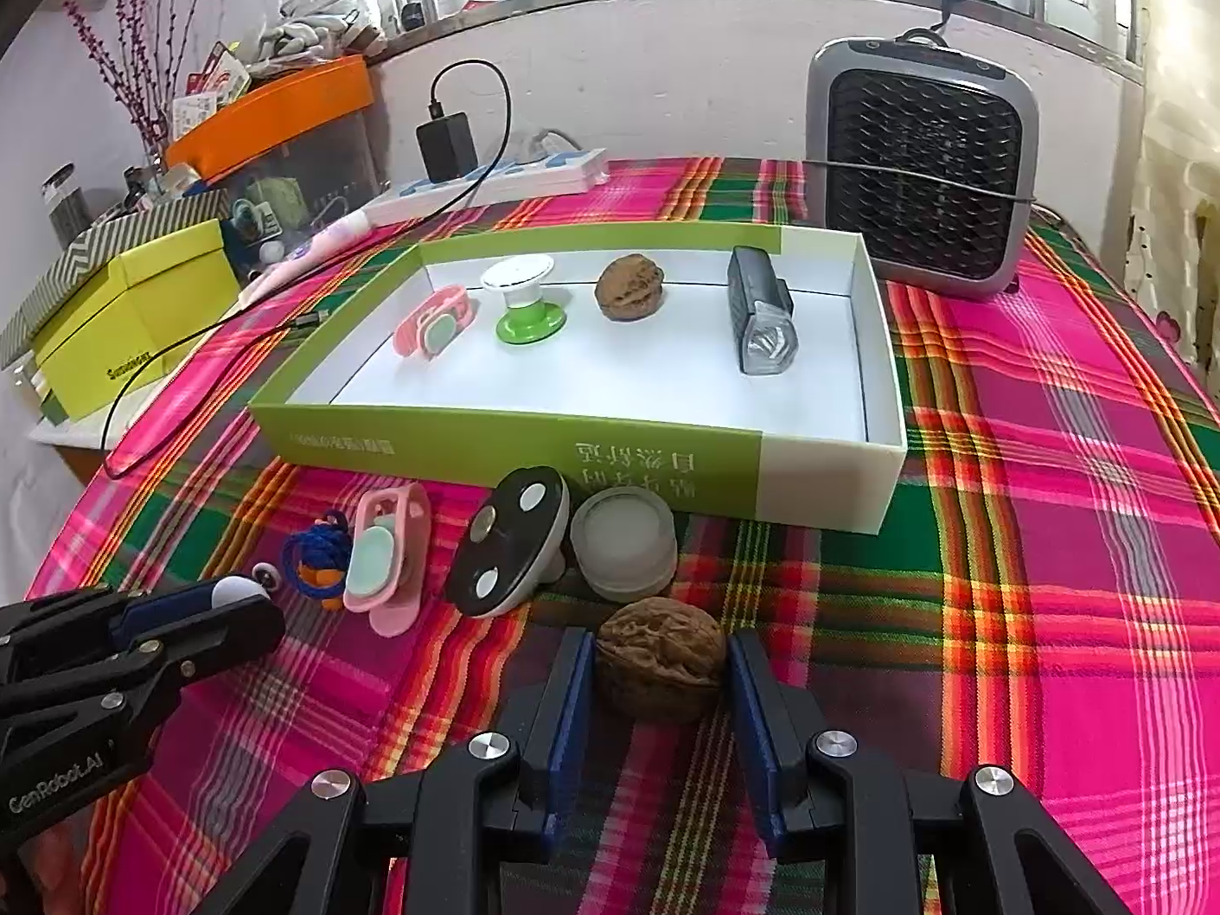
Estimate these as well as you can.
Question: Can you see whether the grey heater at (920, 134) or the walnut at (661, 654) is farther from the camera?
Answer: The grey heater.

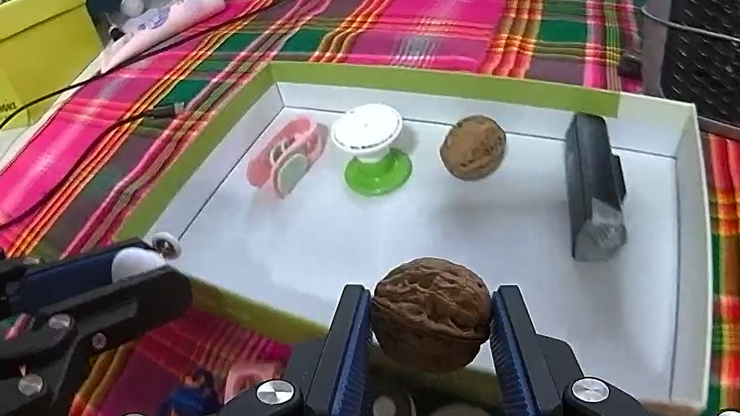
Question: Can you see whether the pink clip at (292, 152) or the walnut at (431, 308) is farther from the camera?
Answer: The pink clip.

